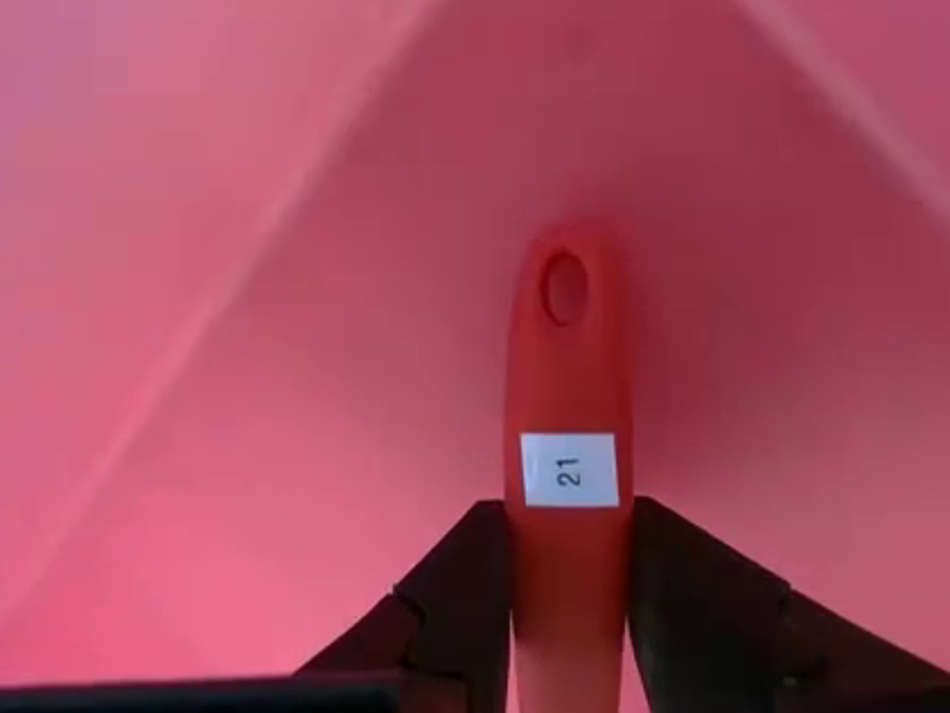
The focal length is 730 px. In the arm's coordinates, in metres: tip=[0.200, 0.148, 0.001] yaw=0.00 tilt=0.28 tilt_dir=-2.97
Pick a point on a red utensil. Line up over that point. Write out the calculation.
Red utensil: at (567, 414)
Where the gripper would land: (563, 524)
Error right in the image ≈ 0.001 m
Error up in the image ≈ 0.021 m
Image right, in the arm's axes = (cos(yaw), sin(yaw)) = (cos(0.00), sin(0.00)) = (1.000, 0.000)
Image up, in the arm's axes = (-sin(yaw), cos(yaw)) = (0.000, 1.000)
Move = error right × image right + error up × image up = 0.001 × (1.000, 0.000) + 0.021 × (0.000, 1.000) = (0.001, 0.021) m
New position = tip + move = (0.200, 0.148) + (0.001, 0.021) = (0.201, 0.169) m
Length of the move = √(0.001² + 0.021²) = 0.021 m
Lined up already (within 0.02 m)? 0.021 ≥ 0.02, so no
